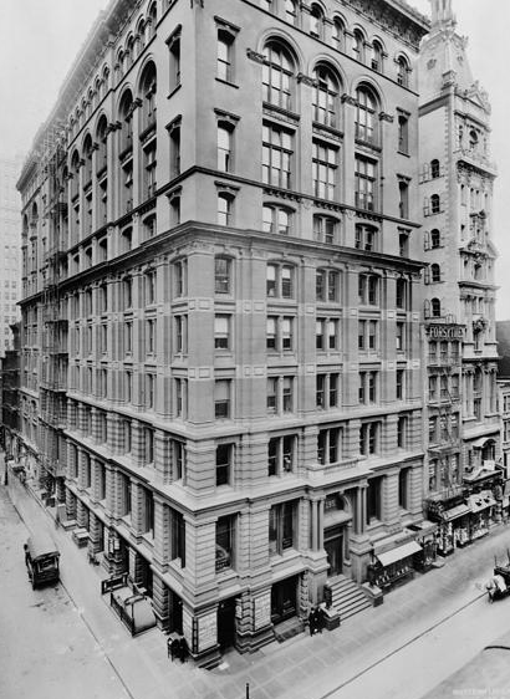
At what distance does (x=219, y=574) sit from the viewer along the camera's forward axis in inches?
847

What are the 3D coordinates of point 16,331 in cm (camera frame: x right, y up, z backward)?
(-2973, 243, -5718)

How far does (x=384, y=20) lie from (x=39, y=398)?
137 ft

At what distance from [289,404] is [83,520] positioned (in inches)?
752

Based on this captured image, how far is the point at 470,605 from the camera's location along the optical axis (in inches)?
972

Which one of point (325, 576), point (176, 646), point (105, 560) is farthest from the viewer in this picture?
point (105, 560)

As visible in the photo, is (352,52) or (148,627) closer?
(148,627)

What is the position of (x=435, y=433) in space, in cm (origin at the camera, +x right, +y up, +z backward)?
(1177, -533, -3194)

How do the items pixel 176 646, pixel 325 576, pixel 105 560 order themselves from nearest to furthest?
pixel 176 646 → pixel 325 576 → pixel 105 560

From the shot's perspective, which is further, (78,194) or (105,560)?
(78,194)

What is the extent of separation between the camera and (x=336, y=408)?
26327mm

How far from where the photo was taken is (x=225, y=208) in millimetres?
21845

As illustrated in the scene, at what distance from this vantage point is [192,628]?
20395 millimetres

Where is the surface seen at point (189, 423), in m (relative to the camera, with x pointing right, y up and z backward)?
(-2.93, -3.17, -20.96)

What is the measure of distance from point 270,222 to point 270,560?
1633 centimetres

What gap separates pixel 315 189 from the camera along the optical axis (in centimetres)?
2527

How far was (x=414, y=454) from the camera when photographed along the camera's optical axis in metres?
30.0

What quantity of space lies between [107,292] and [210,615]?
64.7 feet

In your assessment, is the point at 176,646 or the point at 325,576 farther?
the point at 325,576

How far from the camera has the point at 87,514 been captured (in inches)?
1294

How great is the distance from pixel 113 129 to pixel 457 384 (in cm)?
2890

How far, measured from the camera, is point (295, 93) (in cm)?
2431

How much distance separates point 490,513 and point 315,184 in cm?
2619
